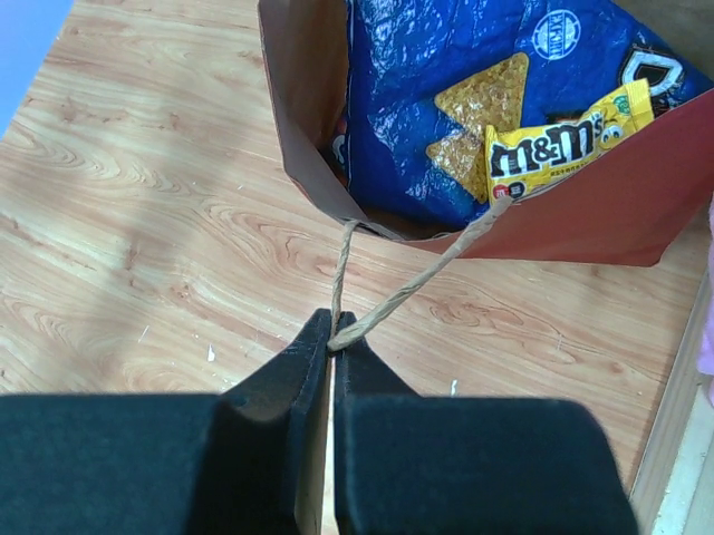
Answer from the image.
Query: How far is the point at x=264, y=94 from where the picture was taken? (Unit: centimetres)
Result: Roughly 52 cm from the viewpoint.
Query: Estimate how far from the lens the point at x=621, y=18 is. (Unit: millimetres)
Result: It's about 276 mm away.
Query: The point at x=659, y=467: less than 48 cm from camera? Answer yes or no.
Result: Yes
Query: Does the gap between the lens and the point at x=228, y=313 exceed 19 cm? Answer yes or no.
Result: Yes
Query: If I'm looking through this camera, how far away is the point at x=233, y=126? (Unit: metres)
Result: I'd estimate 0.53 m.
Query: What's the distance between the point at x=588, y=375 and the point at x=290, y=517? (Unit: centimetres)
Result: Around 37 cm.
